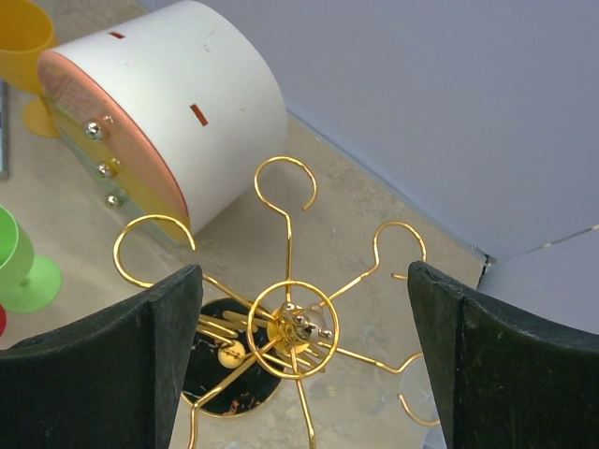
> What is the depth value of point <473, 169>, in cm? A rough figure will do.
About 61 cm.
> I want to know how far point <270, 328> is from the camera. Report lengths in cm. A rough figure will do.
Close to 26 cm.
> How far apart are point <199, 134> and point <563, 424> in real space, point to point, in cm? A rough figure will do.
My estimate is 35 cm.
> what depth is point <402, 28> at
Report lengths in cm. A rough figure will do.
50 cm or so.
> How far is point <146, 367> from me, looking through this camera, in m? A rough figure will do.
Estimated at 0.10 m.
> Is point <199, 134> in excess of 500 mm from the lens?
Nope.
